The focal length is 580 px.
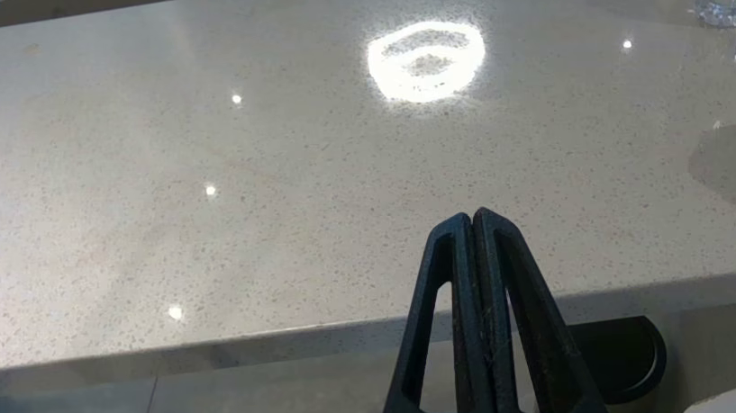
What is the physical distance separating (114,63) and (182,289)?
41.4 centimetres

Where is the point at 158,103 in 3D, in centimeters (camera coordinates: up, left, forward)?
(11.0, 22.6, 66.8)

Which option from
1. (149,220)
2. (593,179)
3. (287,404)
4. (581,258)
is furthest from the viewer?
(287,404)

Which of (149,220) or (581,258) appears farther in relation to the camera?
(149,220)

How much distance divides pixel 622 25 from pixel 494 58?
14.5cm

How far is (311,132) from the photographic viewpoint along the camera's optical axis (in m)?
0.577

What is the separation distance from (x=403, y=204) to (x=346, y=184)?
60mm

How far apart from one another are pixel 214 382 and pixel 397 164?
3.358ft

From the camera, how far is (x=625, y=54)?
0.573 meters

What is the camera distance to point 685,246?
39.3 cm

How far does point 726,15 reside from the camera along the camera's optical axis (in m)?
0.568

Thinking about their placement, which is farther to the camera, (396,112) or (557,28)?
(557,28)

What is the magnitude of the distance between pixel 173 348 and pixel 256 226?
122mm

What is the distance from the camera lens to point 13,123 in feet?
2.281

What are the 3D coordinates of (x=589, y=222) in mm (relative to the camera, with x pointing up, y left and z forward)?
(-12, -170, 427)

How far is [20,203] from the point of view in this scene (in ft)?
1.910

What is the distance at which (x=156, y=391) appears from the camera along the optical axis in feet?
4.504

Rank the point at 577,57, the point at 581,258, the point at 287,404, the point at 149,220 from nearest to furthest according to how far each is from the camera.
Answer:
the point at 581,258 → the point at 149,220 → the point at 577,57 → the point at 287,404

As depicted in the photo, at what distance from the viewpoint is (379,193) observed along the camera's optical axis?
19.46 inches

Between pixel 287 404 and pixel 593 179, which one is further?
pixel 287 404

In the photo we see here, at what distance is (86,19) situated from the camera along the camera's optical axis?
0.872 metres

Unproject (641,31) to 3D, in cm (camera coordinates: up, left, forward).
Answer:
(18.4, -28.9, 59.5)

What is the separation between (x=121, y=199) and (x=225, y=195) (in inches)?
4.05
